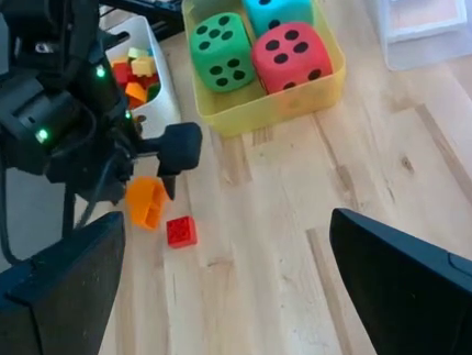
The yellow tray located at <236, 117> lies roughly 36.6 centimetres from the fingertips.
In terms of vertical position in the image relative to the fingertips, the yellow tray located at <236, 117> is further up.
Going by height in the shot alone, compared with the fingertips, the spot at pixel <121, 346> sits lower.
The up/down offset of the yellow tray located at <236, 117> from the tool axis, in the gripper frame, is 4.3 centimetres down.
